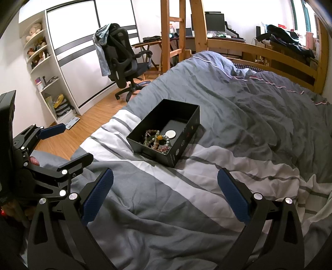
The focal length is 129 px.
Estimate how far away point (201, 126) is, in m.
0.368
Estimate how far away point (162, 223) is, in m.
0.179
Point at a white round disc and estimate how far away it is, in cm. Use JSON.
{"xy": [170, 133], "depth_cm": 36.5}
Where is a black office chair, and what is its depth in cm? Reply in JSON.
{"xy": [124, 60], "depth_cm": 128.7}
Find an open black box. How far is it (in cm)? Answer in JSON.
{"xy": [182, 149], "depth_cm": 30.8}
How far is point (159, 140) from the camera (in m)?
0.346
